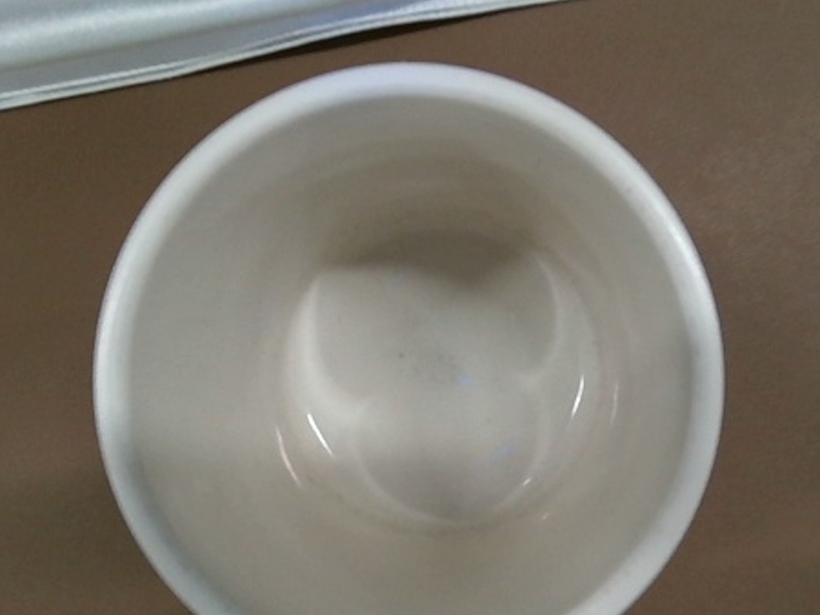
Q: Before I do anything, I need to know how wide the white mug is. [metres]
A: 0.093 meters.
